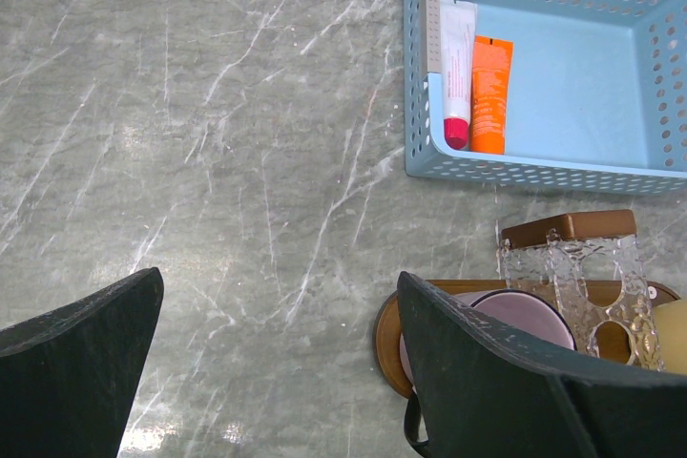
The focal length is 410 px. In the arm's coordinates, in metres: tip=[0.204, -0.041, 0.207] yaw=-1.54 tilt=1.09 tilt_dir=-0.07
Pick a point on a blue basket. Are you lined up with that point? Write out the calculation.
Blue basket: pixel (603, 121)
Going straight down, the gripper lands at: (244, 297)
Gap right in the image ≈ 0.365 m
Gap up in the image ≈ 0.184 m
Image right, in the arm's axes = (cos(yaw), sin(yaw)) = (cos(-1.54), sin(-1.54)) = (0.031, -1.000)
Image up, in the arm's axes = (-sin(yaw), cos(yaw)) = (1.000, 0.031)
Move = gap right × image right + gap up × image up = 0.365 × (0.031, -1.000) + 0.184 × (1.000, 0.031) = (0.195, -0.359) m
Target = tip + move = (0.204, -0.041) + (0.195, -0.359) = (0.399, -0.400) m
Length of the move = √(0.195² + (-0.359)²) = 0.409 m
Lined up (within 0.02 m)? 0.409 ≥ 0.02, so no
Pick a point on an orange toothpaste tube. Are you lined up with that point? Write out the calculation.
Orange toothpaste tube: pixel (490, 50)
Going straight down, the gripper lands at: (244, 297)
Gap right in the image ≈ 0.233 m
Gap up in the image ≈ 0.242 m
Image right, in the arm's axes = (cos(yaw), sin(yaw)) = (cos(-1.54), sin(-1.54)) = (0.031, -1.000)
Image up, in the arm's axes = (-sin(yaw), cos(yaw)) = (1.000, 0.031)
Move = gap right × image right + gap up × image up = 0.233 × (0.031, -1.000) + 0.242 × (1.000, 0.031) = (0.249, -0.225) m
Target = tip + move = (0.204, -0.041) + (0.249, -0.225) = (0.453, -0.266) m
Length of the move = √(0.249² + (-0.225)²) = 0.336 m
Lined up (within 0.02 m)? 0.336 ≥ 0.02, so no
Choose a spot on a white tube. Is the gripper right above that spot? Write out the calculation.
White tube: pixel (457, 21)
Going straight down, the gripper lands at: (244, 297)
Gap right in the image ≈ 0.197 m
Gap up in the image ≈ 0.268 m
Image right, in the arm's axes = (cos(yaw), sin(yaw)) = (cos(-1.54), sin(-1.54)) = (0.031, -1.000)
Image up, in the arm's axes = (-sin(yaw), cos(yaw)) = (1.000, 0.031)
Move = gap right × image right + gap up × image up = 0.197 × (0.031, -1.000) + 0.268 × (1.000, 0.031) = (0.274, -0.189) m
Target = tip + move = (0.204, -0.041) + (0.274, -0.189) = (0.478, -0.230) m
Length of the move = √(0.274² + (-0.189)²) = 0.333 m
Lined up (within 0.02 m)? 0.333 ≥ 0.02, so no
